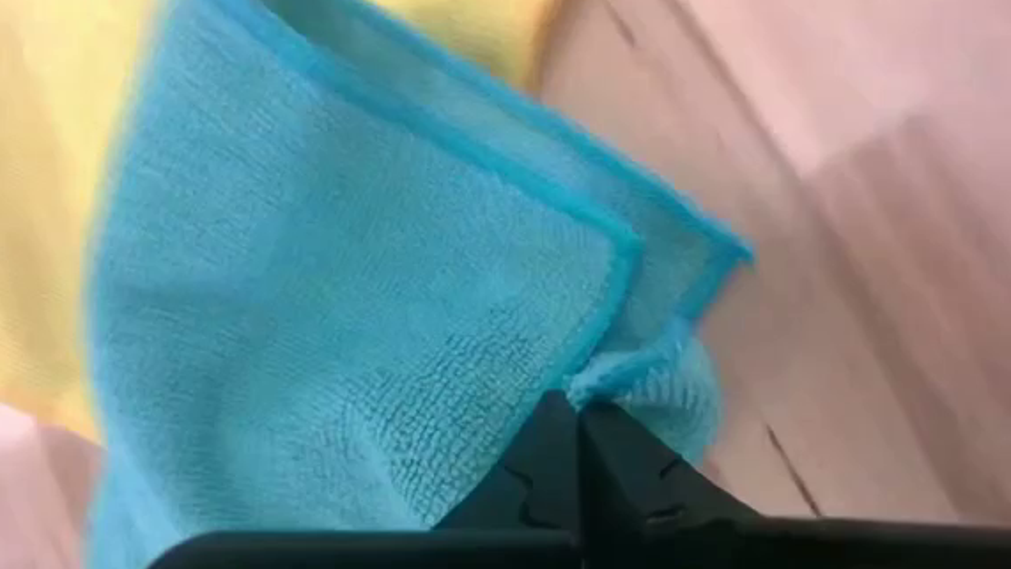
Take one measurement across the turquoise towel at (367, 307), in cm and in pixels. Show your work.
Real size ≈ 14.2 cm
Edge pixels: (91, 309), (703, 305)
Size in the image = √((703 − 91)² + (309 − 305)²) = 612 px
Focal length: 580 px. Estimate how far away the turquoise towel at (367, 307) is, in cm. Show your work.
Distance = focal length × real size ÷ size in the image = 580 × 14.2 ÷ 612 = 13.5 cm
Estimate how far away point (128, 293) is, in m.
0.136
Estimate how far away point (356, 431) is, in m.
0.131
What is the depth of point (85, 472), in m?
0.243
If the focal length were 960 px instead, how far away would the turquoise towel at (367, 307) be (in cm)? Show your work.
Distance = focal length × real size ÷ size in the image = 960 × 14.2 ÷ 612 = 22.3 cm
